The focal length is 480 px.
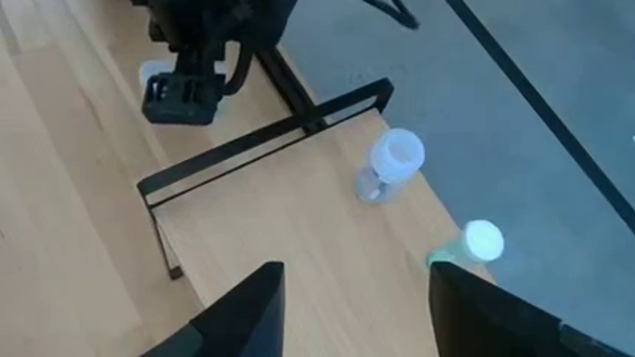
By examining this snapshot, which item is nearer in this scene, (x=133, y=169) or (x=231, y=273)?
(x=231, y=273)

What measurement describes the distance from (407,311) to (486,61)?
1.690 m

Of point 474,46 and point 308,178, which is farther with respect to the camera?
point 474,46

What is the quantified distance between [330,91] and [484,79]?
60.3 cm

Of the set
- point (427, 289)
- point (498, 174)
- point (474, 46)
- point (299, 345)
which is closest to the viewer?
point (299, 345)

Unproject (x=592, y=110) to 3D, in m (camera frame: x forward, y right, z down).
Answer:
(1.857, 1.046, -0.257)

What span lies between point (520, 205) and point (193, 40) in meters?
1.449

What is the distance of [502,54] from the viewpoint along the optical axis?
187.0 centimetres

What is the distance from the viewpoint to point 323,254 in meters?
0.340

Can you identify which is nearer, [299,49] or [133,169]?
[133,169]

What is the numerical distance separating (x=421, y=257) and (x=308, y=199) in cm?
9.4

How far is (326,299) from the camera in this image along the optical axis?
0.326 m

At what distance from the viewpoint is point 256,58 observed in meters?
0.575

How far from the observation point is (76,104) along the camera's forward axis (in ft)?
1.641

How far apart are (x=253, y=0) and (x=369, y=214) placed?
176mm

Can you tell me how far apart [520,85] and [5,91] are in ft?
5.688

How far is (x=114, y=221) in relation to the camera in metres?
0.458

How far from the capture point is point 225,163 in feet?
1.231

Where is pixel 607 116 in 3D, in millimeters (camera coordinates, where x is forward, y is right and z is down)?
(1863, 1106, -235)

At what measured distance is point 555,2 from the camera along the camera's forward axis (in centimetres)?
206.6

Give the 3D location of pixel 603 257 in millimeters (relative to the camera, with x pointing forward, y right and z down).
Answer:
(1592, 947, 261)

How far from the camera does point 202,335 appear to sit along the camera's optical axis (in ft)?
0.228

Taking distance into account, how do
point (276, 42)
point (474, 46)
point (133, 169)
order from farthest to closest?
point (474, 46)
point (133, 169)
point (276, 42)
